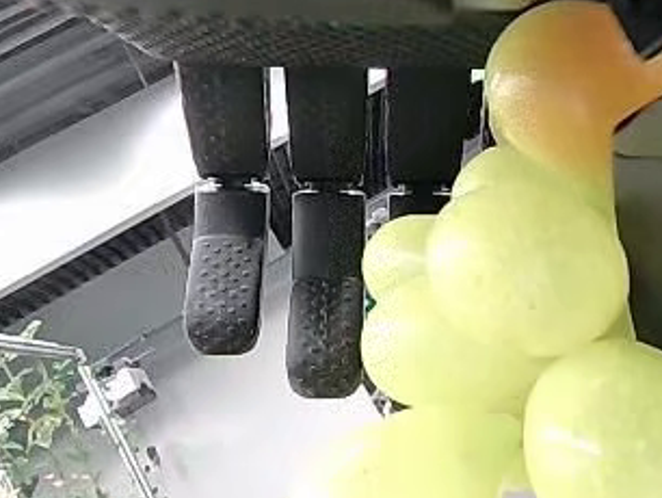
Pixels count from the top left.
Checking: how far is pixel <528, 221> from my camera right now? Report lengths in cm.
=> 7.3 centimetres
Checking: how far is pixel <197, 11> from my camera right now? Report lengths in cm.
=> 6.8 centimetres
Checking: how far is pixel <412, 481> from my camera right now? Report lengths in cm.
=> 7.8 centimetres
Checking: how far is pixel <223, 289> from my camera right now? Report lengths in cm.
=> 14.4 centimetres
